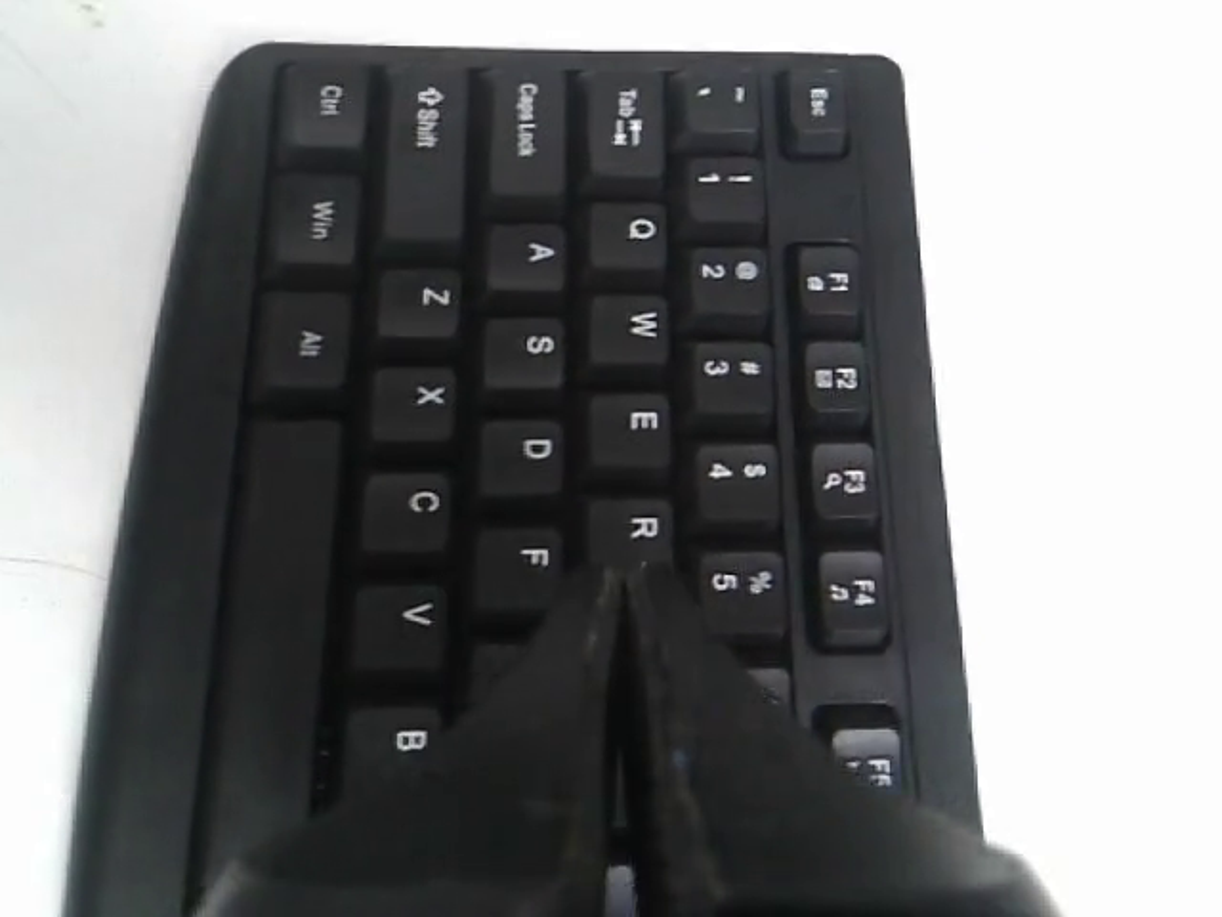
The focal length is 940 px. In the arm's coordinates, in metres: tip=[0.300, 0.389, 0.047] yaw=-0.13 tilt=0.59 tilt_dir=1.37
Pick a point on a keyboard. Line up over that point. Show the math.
Keyboard: at (440, 170)
Going straight down, the gripper lands at: (604, 677)
Error right in the image: about -0.032 m
Error up in the image: about 0.089 m
Image right, in the arm's axes = (cos(yaw), sin(yaw)) = (cos(-0.13), sin(-0.13)) = (0.992, -0.130)
Image up, in the arm's axes = (-sin(yaw), cos(yaw)) = (0.130, 0.992)
Move = error right * image right + error up * image up = -0.032 * (0.992, -0.130) + 0.089 * (0.130, 0.992) = (-0.020, 0.092) m
Goal = tip + move = (0.300, 0.389) + (-0.020, 0.092) = (0.280, 0.481) m
Distance to move = sqrt((-0.020)^2 + 0.092^2) = 0.094 m
Lined up before the move (within 0.02 m)? 0.094 >= 0.02, so no
